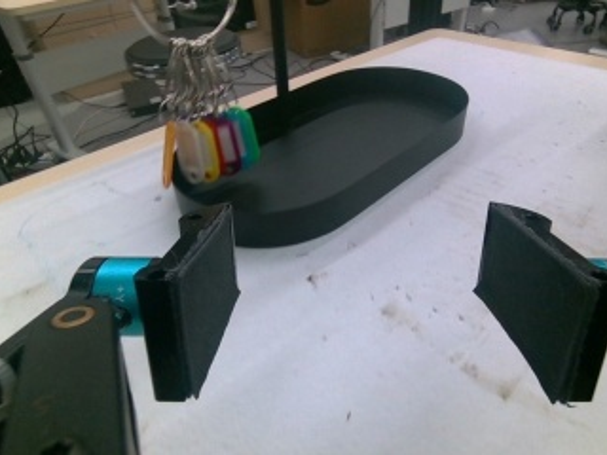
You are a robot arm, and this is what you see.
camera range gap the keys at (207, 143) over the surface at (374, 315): 65 mm.
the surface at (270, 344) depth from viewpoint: 215 mm.
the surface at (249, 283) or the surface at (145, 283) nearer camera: The surface at (145, 283).
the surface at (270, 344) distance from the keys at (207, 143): 149 mm.
